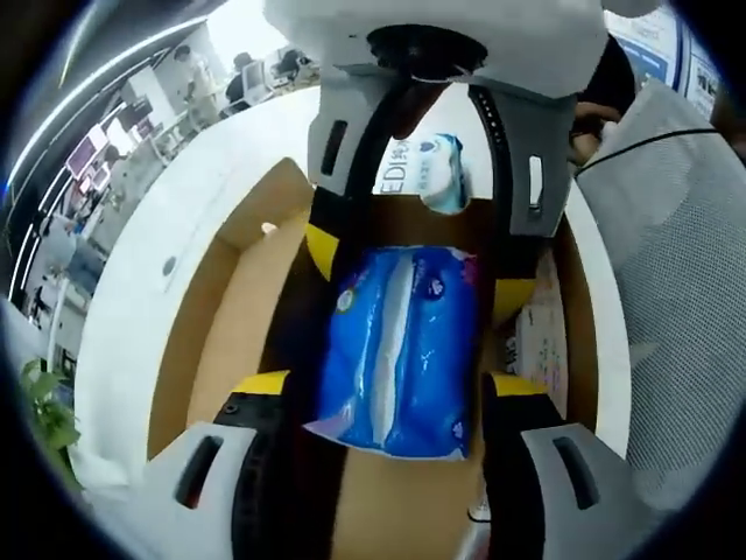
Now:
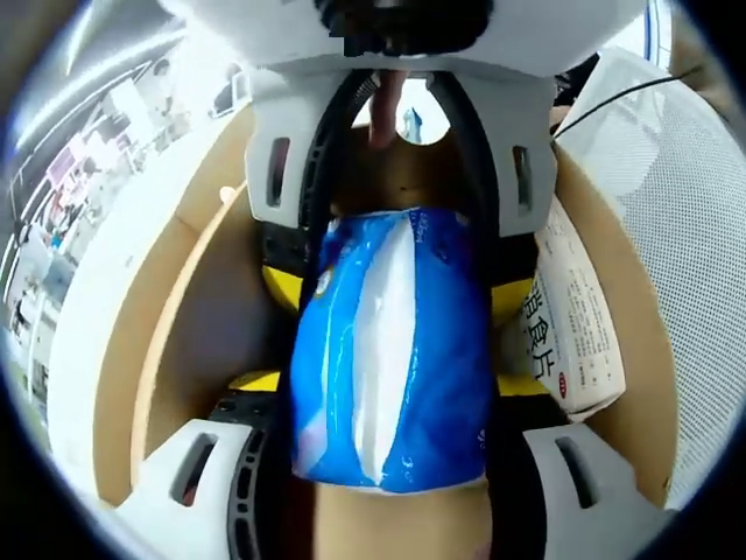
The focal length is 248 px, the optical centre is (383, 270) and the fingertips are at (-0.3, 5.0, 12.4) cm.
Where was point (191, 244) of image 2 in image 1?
[233, 265]
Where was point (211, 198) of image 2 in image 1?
[253, 229]
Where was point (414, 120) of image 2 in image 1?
[454, 145]
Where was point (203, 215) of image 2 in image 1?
[245, 238]
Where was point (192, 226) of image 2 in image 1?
[235, 246]
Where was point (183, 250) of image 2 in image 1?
[227, 270]
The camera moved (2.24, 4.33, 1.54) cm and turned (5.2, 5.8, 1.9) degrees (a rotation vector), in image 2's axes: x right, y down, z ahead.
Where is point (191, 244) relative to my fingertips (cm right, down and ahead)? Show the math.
In image 1: (233, 265)
Lens distortion: too large to triangulate
Estimated depth: about 18.1 cm
Right of the camera: about -18.1 cm
Down from the camera: about -2.5 cm
From the fingertips = (right, down, depth) - fingertips = (-18.1, -2.5, 18.1) - (-0.3, 5.0, 12.4) = (-17.8, -7.5, 5.7) cm
Would the fingertips close on that exact spot? no
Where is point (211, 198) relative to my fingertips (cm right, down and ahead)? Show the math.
In image 1: (253, 229)
Lens distortion: too large to triangulate
Estimated depth: about 16.7 cm
Right of the camera: about -14.7 cm
Down from the camera: about -6.1 cm
From the fingertips = (right, down, depth) - fingertips = (-14.7, -6.1, 16.7) - (-0.3, 5.0, 12.4) = (-14.4, -11.1, 4.3) cm
Would the fingertips close on that exact spot? no
